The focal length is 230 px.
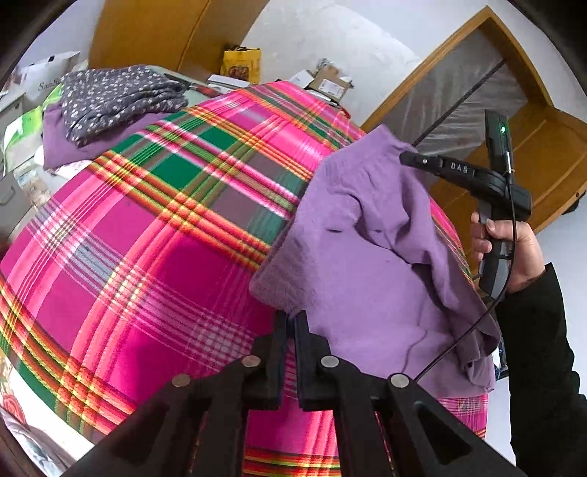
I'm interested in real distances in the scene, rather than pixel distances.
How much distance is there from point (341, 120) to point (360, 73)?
0.89 metres

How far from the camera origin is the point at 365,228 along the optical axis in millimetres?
235

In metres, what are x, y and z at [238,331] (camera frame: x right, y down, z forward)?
(-0.034, 0.048, 0.136)

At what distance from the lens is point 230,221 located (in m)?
0.17

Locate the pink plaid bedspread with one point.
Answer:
(147, 239)

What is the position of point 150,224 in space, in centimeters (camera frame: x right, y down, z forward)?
(-10.0, -2.3, 13.6)

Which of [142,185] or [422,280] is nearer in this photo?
[142,185]

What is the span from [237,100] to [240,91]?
0.141ft

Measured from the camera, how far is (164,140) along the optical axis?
0.583 feet

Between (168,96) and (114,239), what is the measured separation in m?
0.36

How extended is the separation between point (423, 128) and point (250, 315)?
185.0 centimetres

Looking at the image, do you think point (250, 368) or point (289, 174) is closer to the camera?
point (250, 368)

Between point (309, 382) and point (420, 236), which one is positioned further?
point (420, 236)

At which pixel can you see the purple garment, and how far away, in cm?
[374,257], 22.9 cm

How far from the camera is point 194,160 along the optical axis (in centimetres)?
18.5

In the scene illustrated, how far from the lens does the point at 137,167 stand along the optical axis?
14.9cm

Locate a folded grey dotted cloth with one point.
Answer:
(114, 99)

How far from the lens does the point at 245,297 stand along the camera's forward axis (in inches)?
5.92

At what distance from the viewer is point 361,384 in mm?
64

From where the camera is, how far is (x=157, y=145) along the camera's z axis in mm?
171
